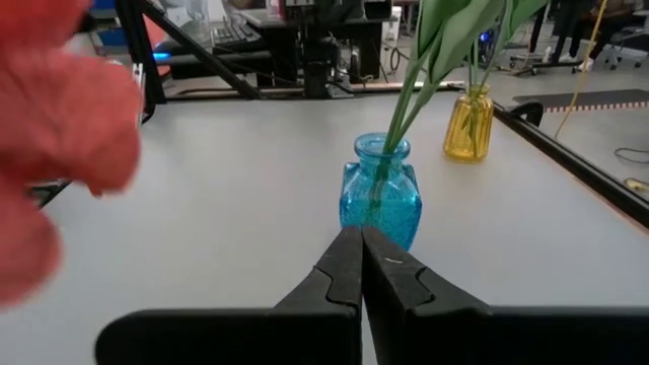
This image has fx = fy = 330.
Which direction and how far sideways to align the fingertips with the blue vase @ (x=380, y=193), in m? Use signs: + is right. Answer: 0.030
remaining fingertip advance to the blue vase @ (x=380, y=193), in m? Answer: 0.154
